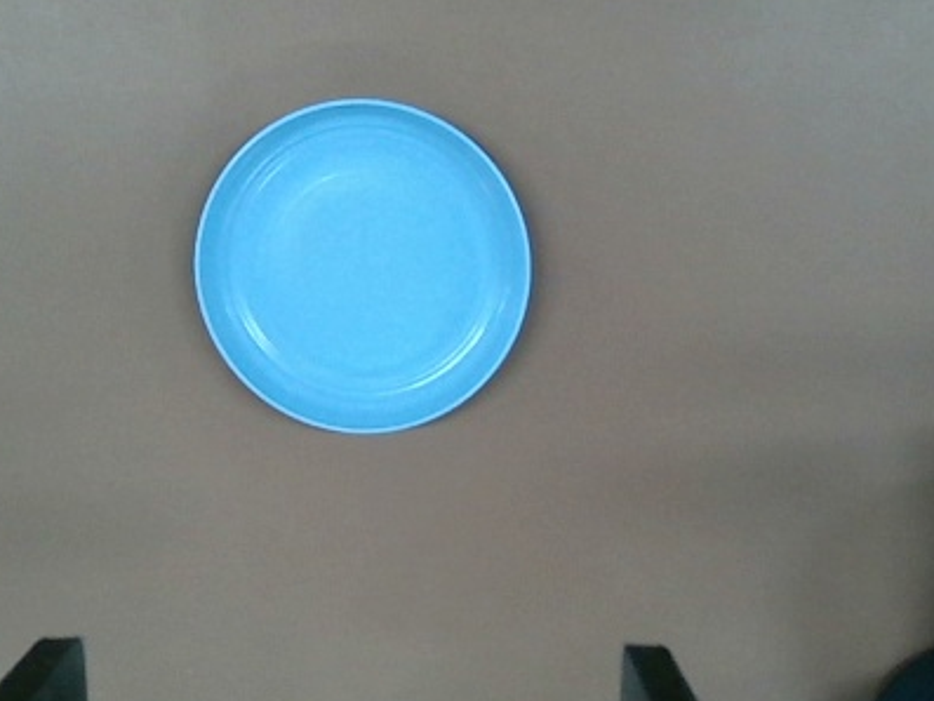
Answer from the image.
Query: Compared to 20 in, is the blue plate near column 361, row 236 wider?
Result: no
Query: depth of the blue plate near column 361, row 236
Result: 55.5 cm
